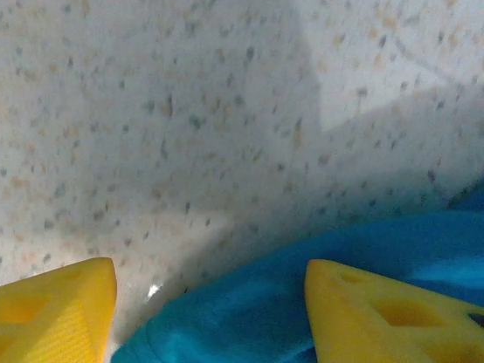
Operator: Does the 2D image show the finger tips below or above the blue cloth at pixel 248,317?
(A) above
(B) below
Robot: A
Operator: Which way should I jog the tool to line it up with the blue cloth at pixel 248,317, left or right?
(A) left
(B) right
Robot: B
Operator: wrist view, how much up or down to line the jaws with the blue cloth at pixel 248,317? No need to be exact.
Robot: 6mm down
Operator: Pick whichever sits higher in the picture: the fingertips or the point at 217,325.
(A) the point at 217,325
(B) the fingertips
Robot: B
